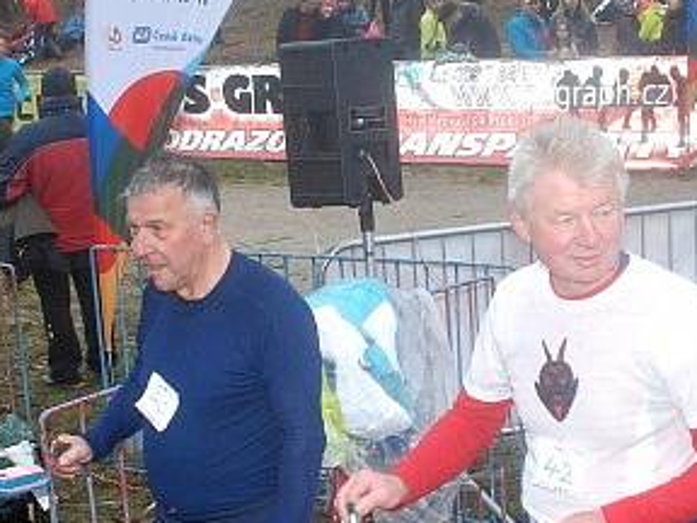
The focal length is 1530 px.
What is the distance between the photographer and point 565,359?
10.1 ft

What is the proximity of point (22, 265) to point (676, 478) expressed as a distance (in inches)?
271

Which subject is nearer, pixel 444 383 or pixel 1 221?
pixel 444 383

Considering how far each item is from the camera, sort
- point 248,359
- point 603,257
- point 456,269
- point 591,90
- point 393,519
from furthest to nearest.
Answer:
point 591,90, point 456,269, point 393,519, point 248,359, point 603,257

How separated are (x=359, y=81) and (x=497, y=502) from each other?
2.03 meters

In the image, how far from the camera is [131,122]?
19.6 feet

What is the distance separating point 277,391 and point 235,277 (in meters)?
0.30

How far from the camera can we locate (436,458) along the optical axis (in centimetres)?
332

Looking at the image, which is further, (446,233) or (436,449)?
(446,233)

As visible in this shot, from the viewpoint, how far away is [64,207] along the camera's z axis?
916 cm

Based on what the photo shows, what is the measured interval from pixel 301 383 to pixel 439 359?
237 centimetres

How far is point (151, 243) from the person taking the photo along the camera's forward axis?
3.56 meters

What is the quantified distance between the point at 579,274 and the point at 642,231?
4.59 meters

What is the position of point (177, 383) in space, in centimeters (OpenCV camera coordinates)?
(-41, 30, 368)

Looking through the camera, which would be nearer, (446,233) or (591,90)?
(446,233)

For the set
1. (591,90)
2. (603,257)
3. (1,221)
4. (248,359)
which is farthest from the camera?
(591,90)

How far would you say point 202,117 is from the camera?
67.8 ft

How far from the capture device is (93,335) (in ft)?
30.8

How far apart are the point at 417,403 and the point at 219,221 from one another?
7.21ft

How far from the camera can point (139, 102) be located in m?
5.96

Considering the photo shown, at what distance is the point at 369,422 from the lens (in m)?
5.41

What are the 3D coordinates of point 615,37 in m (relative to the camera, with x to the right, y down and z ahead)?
(3.95, -3.29, 22.97)

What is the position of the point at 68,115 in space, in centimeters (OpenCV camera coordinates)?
(-173, -90, 954)
